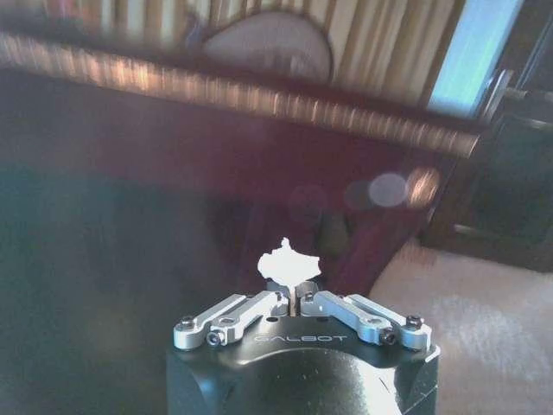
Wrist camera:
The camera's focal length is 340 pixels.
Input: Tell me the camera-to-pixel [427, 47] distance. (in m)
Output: 2.42 m.
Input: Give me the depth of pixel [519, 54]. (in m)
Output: 1.59 m.
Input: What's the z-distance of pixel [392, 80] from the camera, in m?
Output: 2.49 m.
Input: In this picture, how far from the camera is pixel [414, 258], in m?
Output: 1.82 m.
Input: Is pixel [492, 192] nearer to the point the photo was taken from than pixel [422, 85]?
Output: Yes.
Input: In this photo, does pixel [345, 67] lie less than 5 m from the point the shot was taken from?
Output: Yes.
